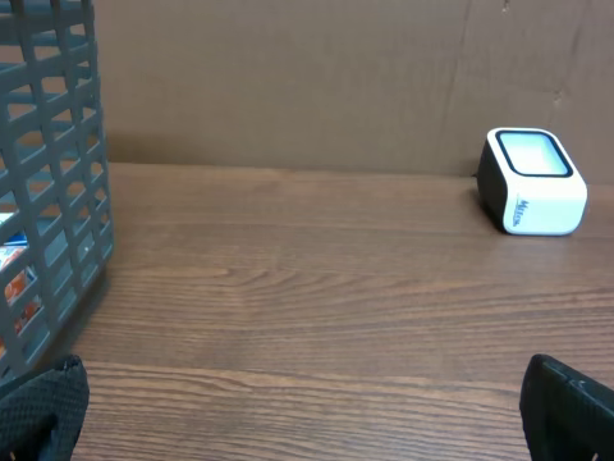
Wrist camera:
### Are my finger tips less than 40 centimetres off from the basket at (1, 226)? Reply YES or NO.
YES

